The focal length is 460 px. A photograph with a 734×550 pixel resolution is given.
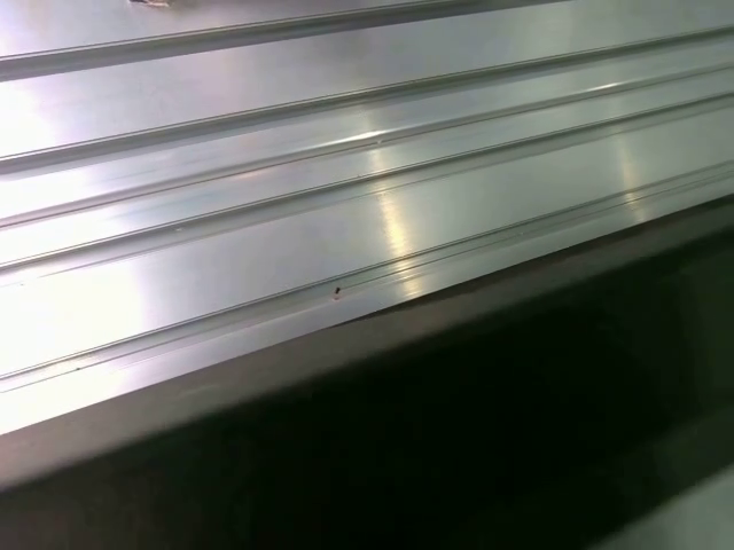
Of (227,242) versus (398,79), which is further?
(398,79)

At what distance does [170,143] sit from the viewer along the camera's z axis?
0.186m

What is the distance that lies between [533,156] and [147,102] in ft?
0.601

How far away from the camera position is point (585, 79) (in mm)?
241

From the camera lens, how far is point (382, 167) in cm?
21.2

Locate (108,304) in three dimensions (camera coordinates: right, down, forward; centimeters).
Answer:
(-10.3, 0.9, 18.0)

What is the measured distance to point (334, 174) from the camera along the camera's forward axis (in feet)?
0.676

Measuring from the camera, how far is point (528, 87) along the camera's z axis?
0.232 metres

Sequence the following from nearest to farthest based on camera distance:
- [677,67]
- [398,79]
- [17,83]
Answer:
[17,83]
[398,79]
[677,67]

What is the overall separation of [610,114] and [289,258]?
191mm

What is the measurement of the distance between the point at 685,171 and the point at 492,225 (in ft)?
0.414

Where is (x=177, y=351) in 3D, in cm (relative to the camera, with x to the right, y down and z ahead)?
(-7.7, 2.9, 18.6)

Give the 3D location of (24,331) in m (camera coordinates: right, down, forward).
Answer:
(-0.131, 0.019, 0.173)

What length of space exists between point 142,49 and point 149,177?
5.5cm

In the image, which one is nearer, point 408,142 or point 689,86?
point 408,142

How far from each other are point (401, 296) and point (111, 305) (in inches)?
4.79

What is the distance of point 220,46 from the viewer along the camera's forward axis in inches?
7.77

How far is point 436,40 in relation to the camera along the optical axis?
222 mm

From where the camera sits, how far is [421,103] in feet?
0.713

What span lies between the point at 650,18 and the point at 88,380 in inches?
13.30

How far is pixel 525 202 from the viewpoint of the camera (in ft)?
0.754

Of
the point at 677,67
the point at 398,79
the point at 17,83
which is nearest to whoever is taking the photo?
the point at 17,83

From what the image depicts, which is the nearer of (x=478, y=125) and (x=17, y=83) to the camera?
(x=17, y=83)
